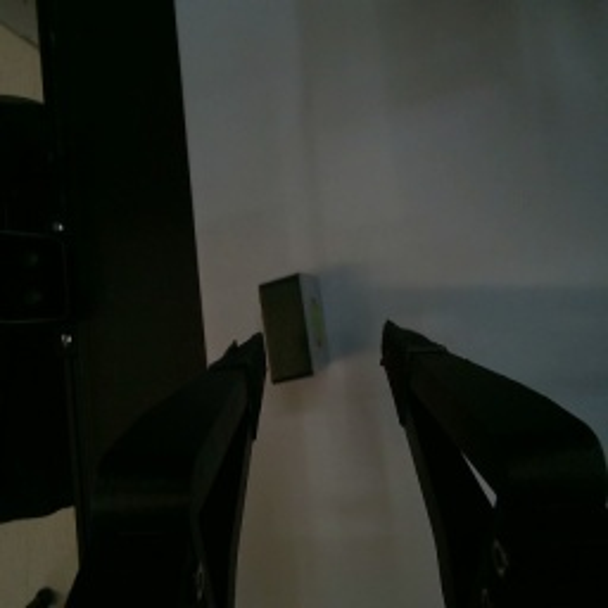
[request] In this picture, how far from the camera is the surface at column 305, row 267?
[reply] 20.8 cm
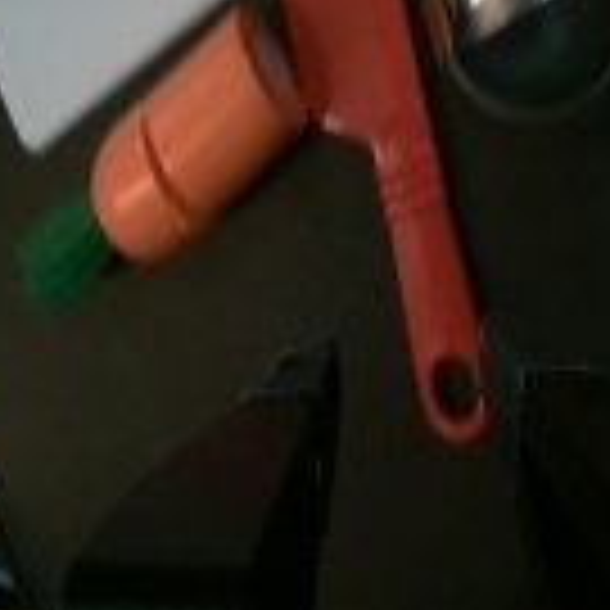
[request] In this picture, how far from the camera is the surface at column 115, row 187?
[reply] 23.1 cm
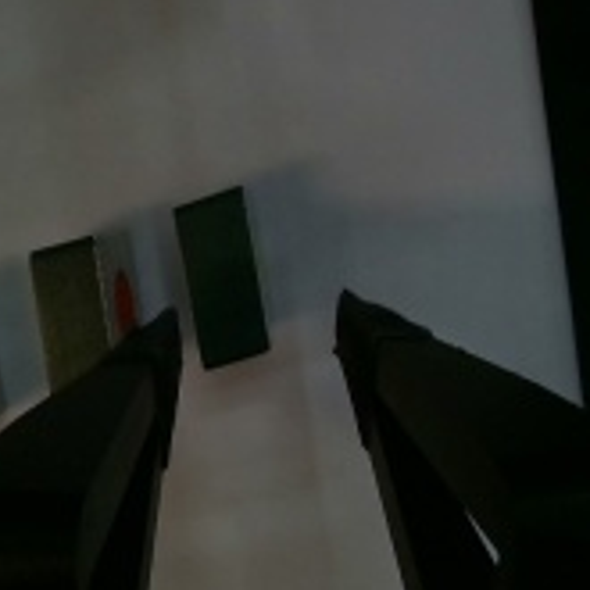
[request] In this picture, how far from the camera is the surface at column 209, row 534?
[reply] 20.1 cm
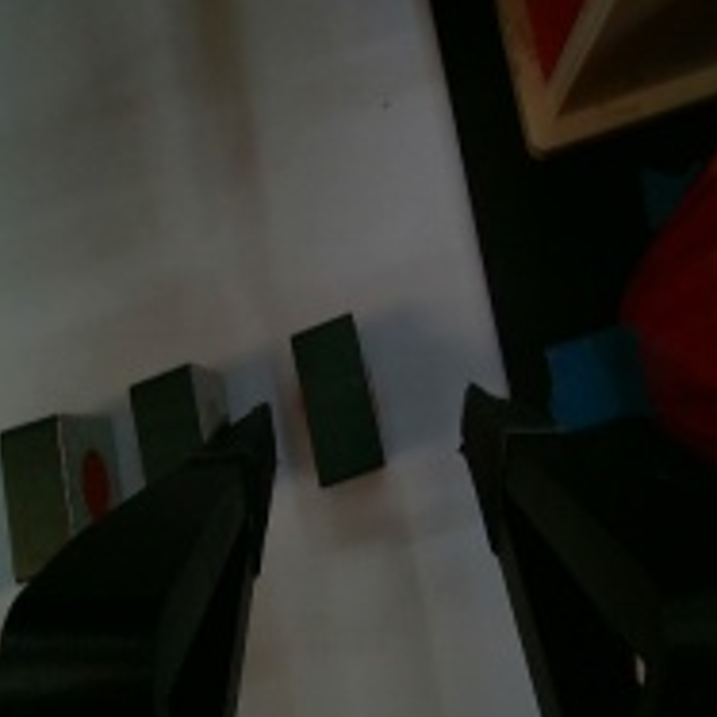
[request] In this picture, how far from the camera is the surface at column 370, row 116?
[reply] 22.7 cm
